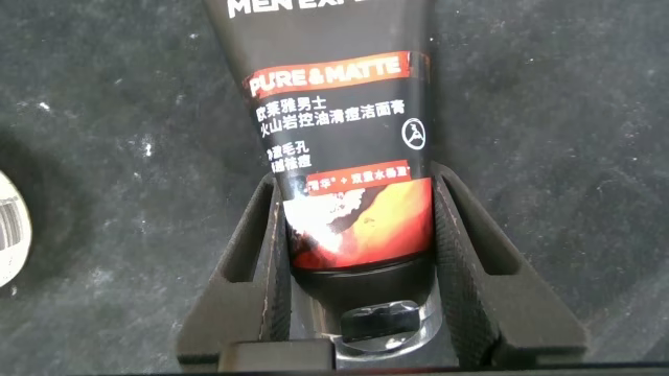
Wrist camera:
Prompt: If you measured straight from the surface at <535, 289> to the black tube located at <340, 157> with a ruler, what would you get?
Response: 5.5 cm.

Prompt: How far does the camera sit from the black tube located at <340, 157>?
Response: 9.3 cm.

Prompt: What's the distance from my viewpoint to the surface at <514, 202>?
Response: 13.7 cm.

